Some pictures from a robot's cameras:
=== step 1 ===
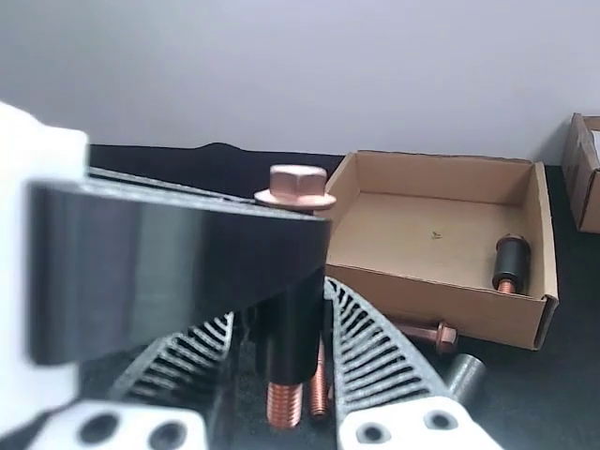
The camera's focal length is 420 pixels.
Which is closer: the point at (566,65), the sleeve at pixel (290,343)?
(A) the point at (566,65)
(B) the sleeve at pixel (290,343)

B

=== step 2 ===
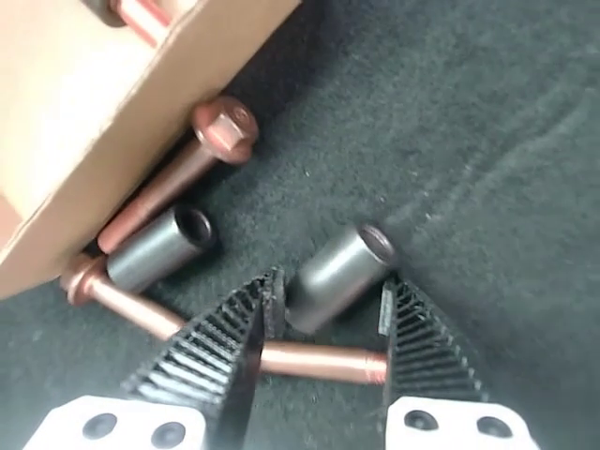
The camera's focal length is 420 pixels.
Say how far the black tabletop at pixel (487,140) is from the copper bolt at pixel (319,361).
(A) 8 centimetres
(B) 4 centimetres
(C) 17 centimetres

A

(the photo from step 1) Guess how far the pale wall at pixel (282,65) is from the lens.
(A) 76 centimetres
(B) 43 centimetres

B

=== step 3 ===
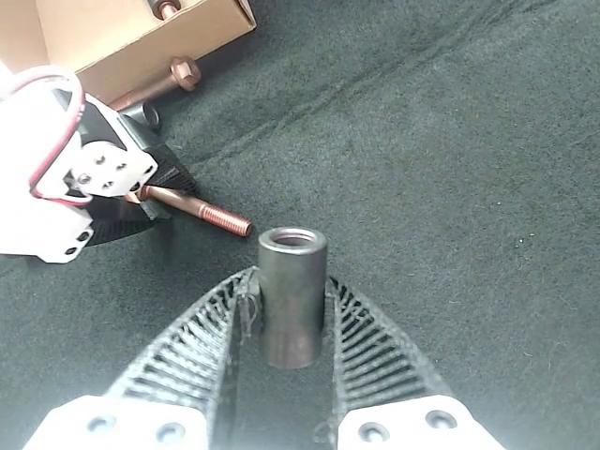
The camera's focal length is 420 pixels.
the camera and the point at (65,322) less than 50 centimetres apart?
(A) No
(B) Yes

B

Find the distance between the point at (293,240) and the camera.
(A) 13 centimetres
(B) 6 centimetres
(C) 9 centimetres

A

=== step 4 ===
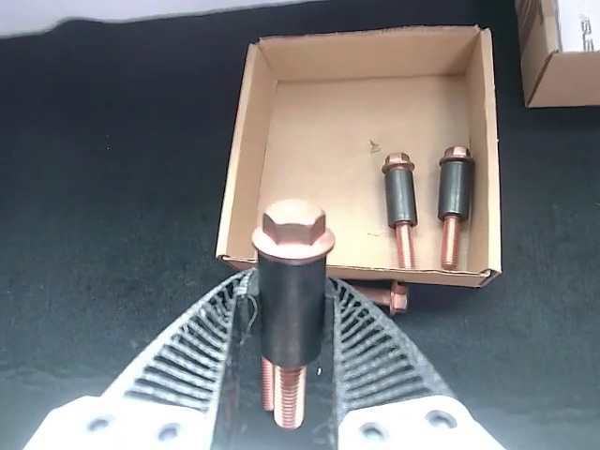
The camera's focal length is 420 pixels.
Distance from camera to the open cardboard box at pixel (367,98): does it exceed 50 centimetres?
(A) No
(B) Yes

A

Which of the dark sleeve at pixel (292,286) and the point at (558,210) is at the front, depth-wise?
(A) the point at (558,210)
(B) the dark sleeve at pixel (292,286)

B

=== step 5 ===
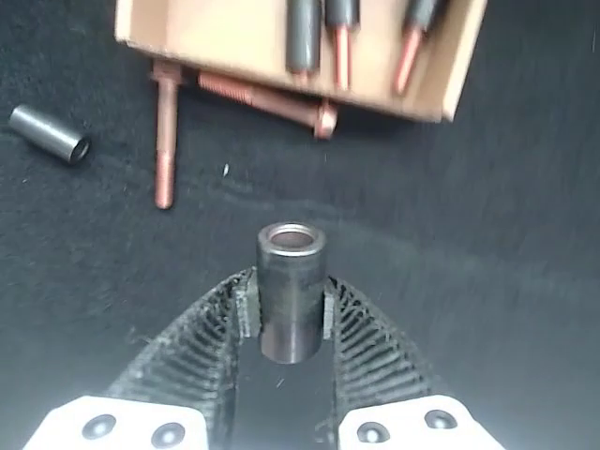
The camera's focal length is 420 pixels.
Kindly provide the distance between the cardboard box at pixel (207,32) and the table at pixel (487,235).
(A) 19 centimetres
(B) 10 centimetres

A

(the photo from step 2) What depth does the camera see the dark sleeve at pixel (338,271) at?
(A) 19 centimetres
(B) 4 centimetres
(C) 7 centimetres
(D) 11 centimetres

D

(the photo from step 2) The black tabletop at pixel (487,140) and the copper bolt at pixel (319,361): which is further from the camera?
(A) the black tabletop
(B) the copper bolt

B

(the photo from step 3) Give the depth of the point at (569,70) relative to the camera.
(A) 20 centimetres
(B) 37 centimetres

A

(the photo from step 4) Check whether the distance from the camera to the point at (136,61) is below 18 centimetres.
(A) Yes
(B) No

B

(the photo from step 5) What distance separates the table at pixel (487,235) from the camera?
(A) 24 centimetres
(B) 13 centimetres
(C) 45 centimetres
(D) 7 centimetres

A

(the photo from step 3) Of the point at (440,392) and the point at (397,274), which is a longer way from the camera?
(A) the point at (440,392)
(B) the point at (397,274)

B

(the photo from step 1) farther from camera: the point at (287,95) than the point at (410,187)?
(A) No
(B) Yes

B

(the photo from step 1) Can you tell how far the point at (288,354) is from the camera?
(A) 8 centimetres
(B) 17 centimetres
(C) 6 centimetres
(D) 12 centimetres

D

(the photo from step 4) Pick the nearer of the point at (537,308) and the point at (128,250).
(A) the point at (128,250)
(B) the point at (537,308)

B

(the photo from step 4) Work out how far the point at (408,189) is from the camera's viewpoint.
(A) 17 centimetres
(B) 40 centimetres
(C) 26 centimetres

C

